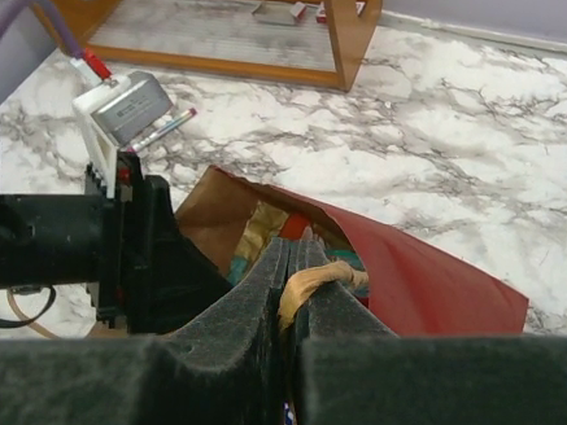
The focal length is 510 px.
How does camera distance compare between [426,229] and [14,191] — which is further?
[14,191]

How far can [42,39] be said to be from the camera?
2.922 feet

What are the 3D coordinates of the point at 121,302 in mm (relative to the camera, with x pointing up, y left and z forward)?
(-54, 98, 318)

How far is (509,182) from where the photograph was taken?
1.839 ft

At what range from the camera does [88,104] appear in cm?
28.5

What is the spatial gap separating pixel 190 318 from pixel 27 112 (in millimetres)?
613

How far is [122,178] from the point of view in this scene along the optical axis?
0.30 m

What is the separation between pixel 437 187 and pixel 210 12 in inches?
19.92

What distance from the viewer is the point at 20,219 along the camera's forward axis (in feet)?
0.95

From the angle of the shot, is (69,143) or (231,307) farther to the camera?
(69,143)

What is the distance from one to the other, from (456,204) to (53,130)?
584mm

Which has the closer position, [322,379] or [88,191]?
[322,379]

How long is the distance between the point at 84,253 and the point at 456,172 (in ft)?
1.40

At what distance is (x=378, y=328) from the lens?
3.24 inches

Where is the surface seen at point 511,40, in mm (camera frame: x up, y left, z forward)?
(236, -314, 670)

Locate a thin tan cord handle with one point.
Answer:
(321,277)

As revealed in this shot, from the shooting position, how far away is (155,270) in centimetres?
31.7

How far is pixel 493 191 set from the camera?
559 mm
